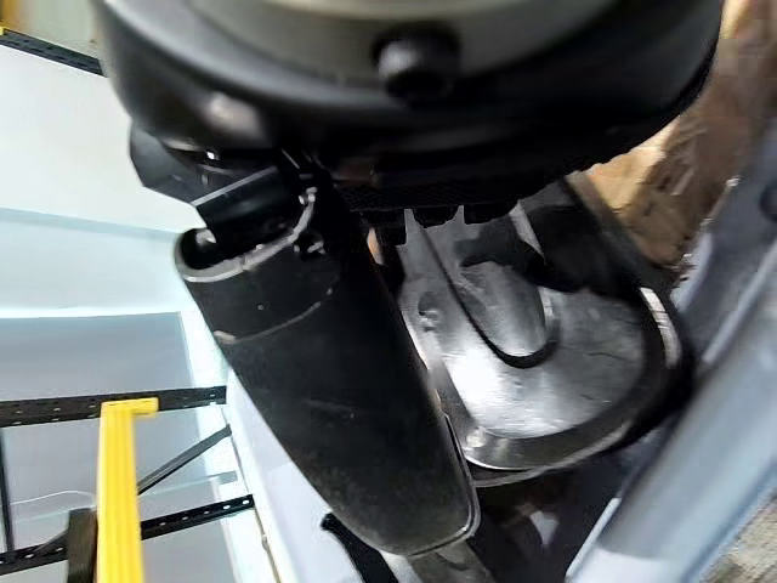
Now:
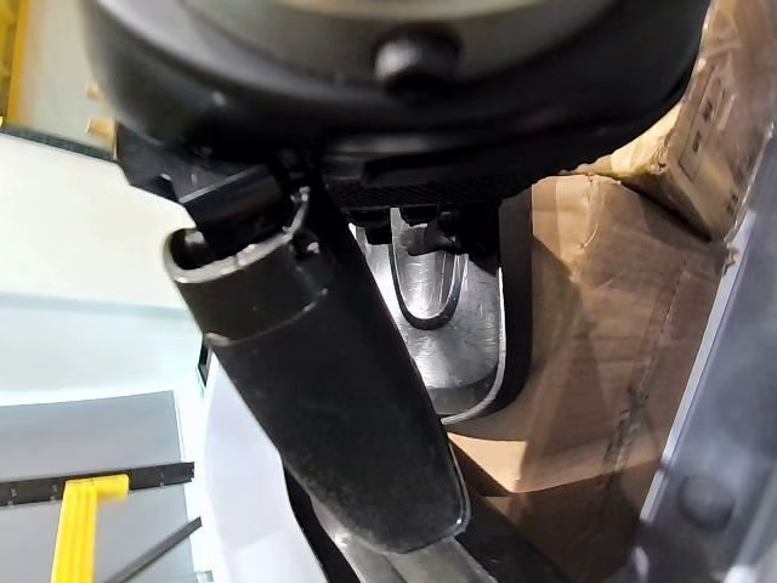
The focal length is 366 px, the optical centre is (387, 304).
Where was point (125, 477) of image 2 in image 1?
[155, 400]
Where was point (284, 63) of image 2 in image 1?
on the gripper
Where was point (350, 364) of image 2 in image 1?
on the gripper
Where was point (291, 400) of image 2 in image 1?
on the gripper
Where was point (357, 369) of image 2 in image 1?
on the gripper
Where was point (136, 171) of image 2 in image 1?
on the gripper
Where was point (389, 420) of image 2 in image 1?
on the gripper
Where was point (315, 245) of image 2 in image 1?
on the gripper
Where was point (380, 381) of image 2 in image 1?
on the gripper
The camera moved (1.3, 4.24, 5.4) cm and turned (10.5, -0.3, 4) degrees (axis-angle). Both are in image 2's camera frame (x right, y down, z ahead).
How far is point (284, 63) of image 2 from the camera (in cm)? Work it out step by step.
In image 1: it moves with the camera, so can't triangulate
Depth ≈ 4.3 cm
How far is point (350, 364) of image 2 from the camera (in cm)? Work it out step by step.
In image 1: it moves with the camera, so can't triangulate
Depth ≈ 6.0 cm
